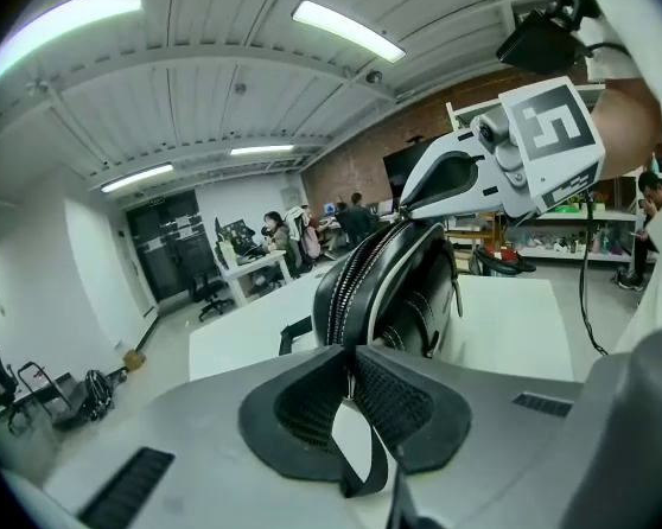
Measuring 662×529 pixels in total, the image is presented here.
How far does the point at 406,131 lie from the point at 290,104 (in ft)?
6.314

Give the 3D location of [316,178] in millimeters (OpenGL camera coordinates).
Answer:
(-436, 2350, -4606)

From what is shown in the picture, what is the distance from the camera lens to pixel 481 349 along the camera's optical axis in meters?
0.188

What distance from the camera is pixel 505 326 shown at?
0.196m

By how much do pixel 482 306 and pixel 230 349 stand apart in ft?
1.810

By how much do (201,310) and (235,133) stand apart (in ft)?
10.534

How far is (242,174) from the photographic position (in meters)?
3.902

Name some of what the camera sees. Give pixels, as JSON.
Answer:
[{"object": "bag", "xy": [408, 290]}]

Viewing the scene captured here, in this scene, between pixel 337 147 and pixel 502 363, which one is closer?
pixel 502 363

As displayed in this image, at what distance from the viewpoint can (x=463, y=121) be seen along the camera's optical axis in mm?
1474

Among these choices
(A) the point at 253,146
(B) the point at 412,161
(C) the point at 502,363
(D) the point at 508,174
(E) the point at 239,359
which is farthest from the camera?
(A) the point at 253,146

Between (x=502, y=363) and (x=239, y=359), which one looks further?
(x=239, y=359)

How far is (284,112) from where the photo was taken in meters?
2.347

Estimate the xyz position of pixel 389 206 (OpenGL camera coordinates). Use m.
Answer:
(1.011, 1.005, -2.906)

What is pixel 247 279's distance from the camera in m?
2.290

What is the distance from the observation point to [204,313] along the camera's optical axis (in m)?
2.664

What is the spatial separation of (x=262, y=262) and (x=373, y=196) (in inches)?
108.71

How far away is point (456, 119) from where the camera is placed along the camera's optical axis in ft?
4.548
